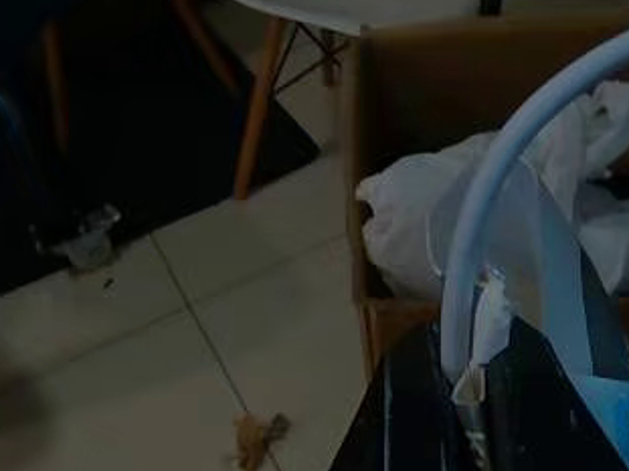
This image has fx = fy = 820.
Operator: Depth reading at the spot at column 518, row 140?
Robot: 10.1 centimeters.
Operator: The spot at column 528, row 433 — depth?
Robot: 7.4 centimeters.
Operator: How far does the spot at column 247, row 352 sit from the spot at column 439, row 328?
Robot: 100.4 centimeters.
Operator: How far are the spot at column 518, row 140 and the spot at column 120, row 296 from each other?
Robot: 112.8 centimeters.
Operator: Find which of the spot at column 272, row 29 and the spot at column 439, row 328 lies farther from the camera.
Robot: The spot at column 272, row 29.
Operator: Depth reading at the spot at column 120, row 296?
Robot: 118.5 centimeters.
